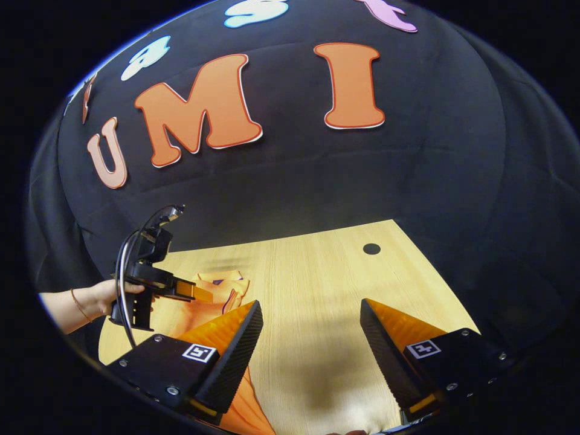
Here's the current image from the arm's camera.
### How much distance lies between the black booth wall at <292, 181> and the surface at <225, 212>, point to point? (Unit: millimetres)
247mm.

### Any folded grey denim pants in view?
No.

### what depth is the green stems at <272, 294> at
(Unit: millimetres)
No green stems visible.

